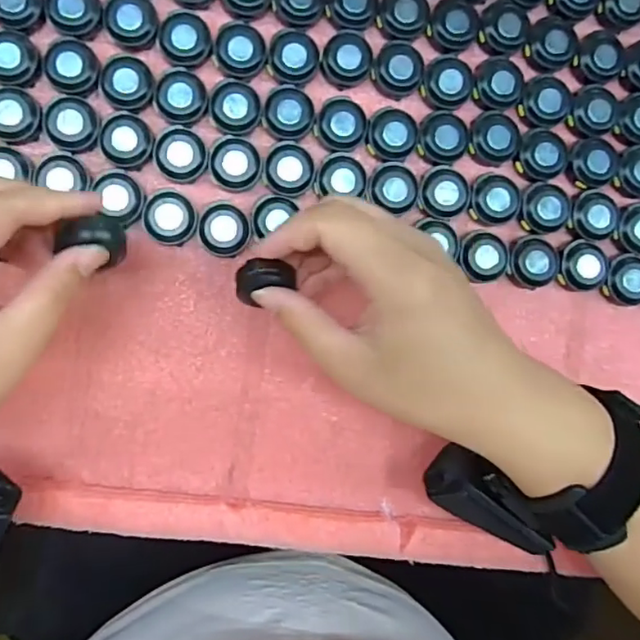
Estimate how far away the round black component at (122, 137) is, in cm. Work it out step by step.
Edge pixels: (125, 114), (125, 168)
Real size ≈ 3.0 cm
Size in pixels = 168 - 114 = 54 px
Focal length ≈ 560 px
Distance = focal length * real size / size in pixels = 560 * 3.0 / 54 = 31.1 cm
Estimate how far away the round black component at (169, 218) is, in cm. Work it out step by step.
Edge pixels: (170, 191), (171, 245)
Real size ≈ 3.0 cm
Size in pixels = sqrt((171 - 170)^2 + (245 - 191)^2) = 54 px
Distance = focal length * real size / size in pixels = 560 * 3.0 / 54 = 31.1 cm
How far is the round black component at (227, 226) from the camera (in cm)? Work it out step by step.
Edge pixels: (225, 203), (225, 256)
Real size ≈ 3.0 cm
Size in pixels = 256 - 203 = 53 px
Distance = focal length * real size / size in pixels = 560 * 3.0 / 53 = 31.7 cm
